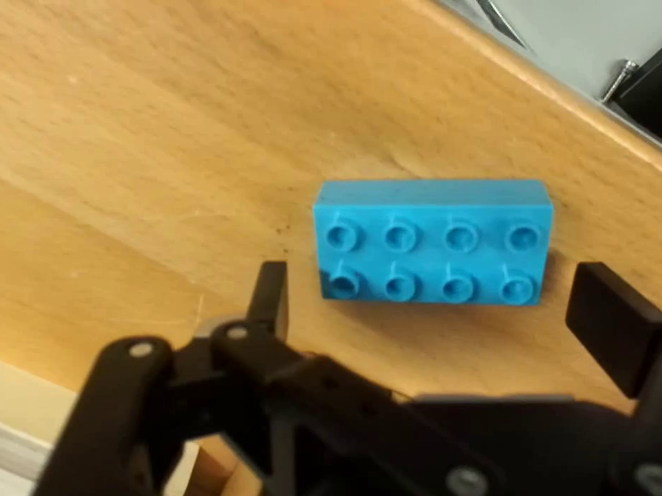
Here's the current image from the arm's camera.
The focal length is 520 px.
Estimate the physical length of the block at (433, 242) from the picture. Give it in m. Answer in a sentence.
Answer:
Measured along its longest side, the block at (433, 242) is about 0.068 m.
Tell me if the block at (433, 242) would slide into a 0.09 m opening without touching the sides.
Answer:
Yes.
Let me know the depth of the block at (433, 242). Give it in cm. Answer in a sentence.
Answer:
From where the picture was taken, the block at (433, 242) is about 15.6 cm away.
